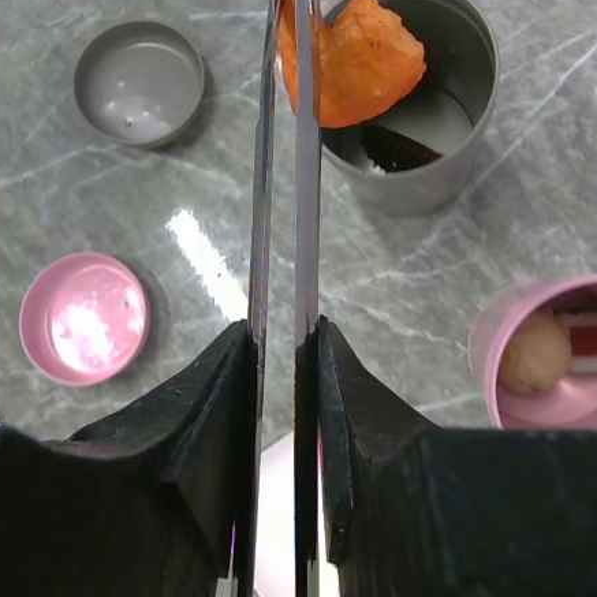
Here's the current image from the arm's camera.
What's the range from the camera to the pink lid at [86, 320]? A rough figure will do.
Somewhere near 47 centimetres.
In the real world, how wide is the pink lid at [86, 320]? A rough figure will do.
I'd put it at 11 centimetres.
